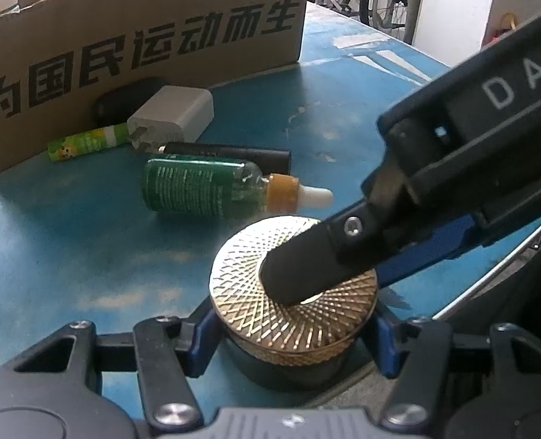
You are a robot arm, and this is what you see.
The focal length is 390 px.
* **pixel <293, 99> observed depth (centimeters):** 31.4
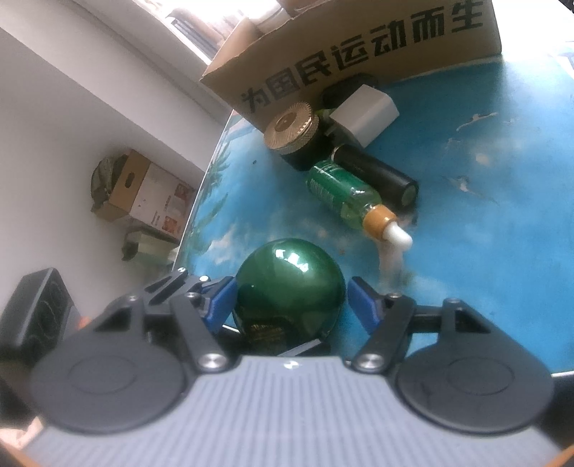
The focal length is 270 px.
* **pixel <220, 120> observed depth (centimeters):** 128.2
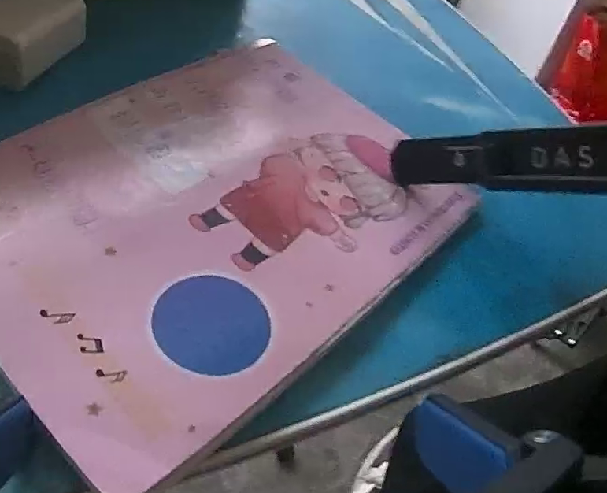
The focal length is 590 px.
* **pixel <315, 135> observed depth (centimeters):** 25.2
